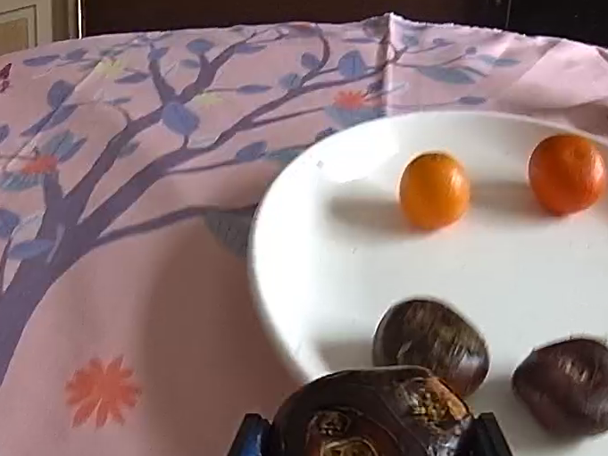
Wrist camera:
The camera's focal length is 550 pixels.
Question: From this photo, how wide is the small orange near (431,183)? (Unit: cm) Leave out the unit.
Answer: 3

Question: How far from the small orange near (431,183) is the dark chestnut-like fruit near (367,453)? (Unit: cm) Leave out the unit.
Answer: 17

